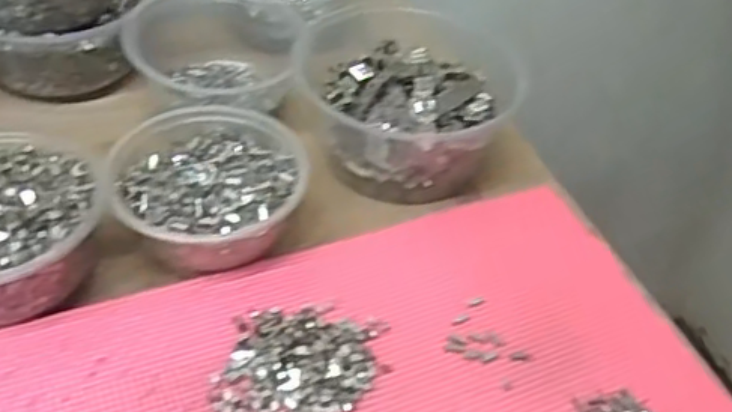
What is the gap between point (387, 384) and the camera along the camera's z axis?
0.412 metres

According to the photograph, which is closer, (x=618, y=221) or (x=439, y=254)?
(x=439, y=254)

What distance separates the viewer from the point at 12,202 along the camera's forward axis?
0.416 meters

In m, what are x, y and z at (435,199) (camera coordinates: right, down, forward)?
(0.043, -0.004, 0.523)

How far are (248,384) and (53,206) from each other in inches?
5.10

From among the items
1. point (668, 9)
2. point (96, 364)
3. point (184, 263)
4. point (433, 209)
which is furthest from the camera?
point (668, 9)

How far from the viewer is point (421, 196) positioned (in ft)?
1.700

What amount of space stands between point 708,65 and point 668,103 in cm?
7.3

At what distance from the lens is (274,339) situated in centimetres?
42.0

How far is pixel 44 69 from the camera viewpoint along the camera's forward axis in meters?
0.541

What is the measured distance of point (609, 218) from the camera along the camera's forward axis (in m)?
1.200

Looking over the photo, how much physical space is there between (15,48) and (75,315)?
0.649ft

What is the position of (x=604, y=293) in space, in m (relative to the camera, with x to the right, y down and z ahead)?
(0.131, 0.048, 0.462)

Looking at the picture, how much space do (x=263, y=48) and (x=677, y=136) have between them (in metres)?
0.685

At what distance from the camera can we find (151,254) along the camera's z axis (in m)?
0.470

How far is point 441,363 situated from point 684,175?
0.813 meters

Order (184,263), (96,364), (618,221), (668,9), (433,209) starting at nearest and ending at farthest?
(96,364)
(184,263)
(433,209)
(668,9)
(618,221)

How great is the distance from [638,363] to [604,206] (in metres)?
0.803

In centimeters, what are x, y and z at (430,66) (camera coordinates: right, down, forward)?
(4.1, -8.9, 53.8)

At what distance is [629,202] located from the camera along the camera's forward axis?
118.3cm

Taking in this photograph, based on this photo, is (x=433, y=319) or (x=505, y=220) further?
(x=505, y=220)

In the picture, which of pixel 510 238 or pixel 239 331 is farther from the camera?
pixel 510 238

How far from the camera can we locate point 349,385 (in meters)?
0.407
